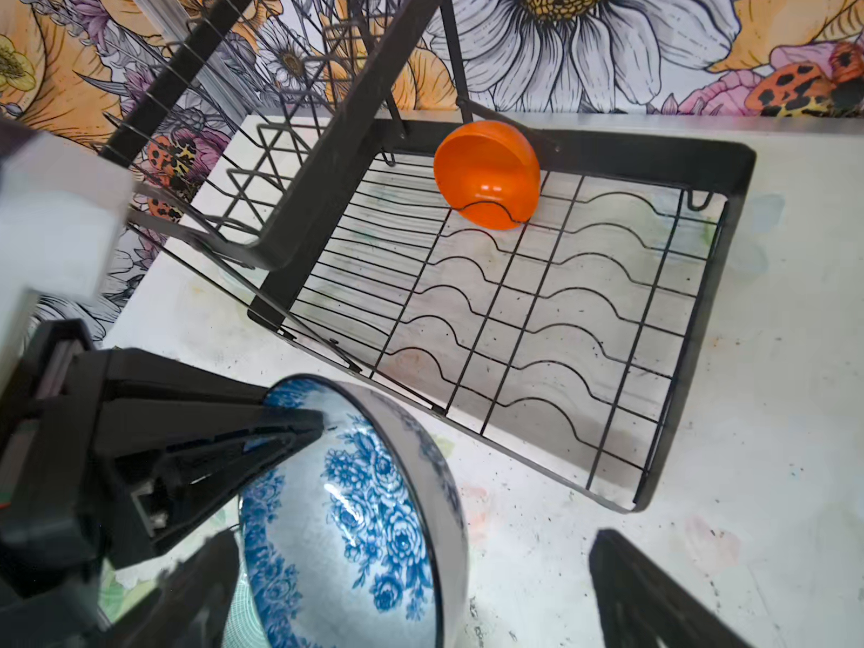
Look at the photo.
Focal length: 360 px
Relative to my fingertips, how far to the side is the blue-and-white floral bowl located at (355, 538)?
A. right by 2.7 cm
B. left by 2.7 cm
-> B.
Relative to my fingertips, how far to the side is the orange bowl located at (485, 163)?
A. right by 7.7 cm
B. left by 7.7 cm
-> A.
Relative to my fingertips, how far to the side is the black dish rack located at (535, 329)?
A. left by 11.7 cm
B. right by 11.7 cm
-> B.
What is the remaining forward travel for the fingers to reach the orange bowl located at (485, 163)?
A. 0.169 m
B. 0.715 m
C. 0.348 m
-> C.
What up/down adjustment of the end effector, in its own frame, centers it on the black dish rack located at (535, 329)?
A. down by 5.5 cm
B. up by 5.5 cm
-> A.
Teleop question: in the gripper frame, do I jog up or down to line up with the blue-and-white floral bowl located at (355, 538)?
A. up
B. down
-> B.
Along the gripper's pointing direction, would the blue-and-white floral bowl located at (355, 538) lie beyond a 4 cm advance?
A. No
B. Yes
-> B.
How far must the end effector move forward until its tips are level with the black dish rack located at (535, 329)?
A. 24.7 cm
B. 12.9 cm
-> A.
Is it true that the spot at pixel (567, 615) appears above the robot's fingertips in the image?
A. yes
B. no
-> B.
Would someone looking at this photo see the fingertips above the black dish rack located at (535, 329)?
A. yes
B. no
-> B.
